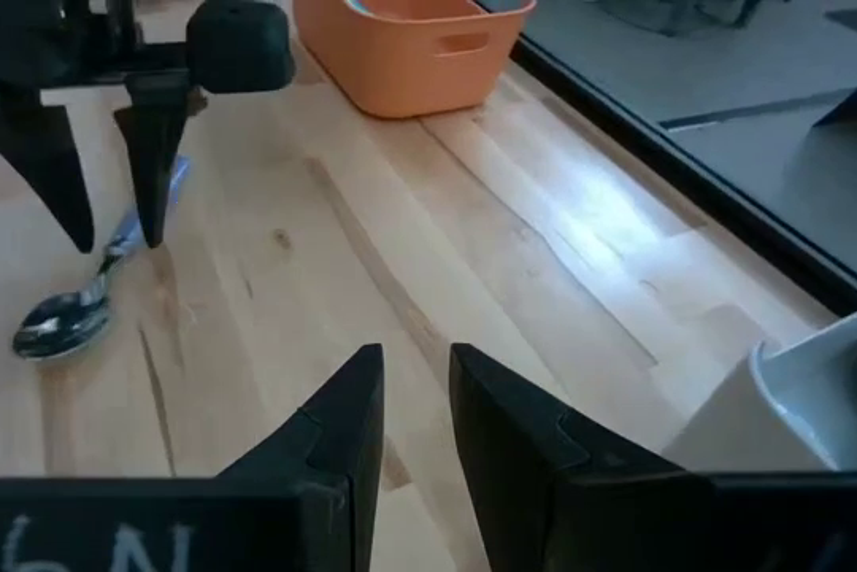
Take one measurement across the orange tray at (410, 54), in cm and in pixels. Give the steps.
Actual span ≈ 15.5 cm
Opposite edges: (316, 58), (507, 58)
Span in the image = 507 - 316 = 191 px
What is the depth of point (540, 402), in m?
0.078
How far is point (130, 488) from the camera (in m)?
0.034
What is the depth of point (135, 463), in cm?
20.5
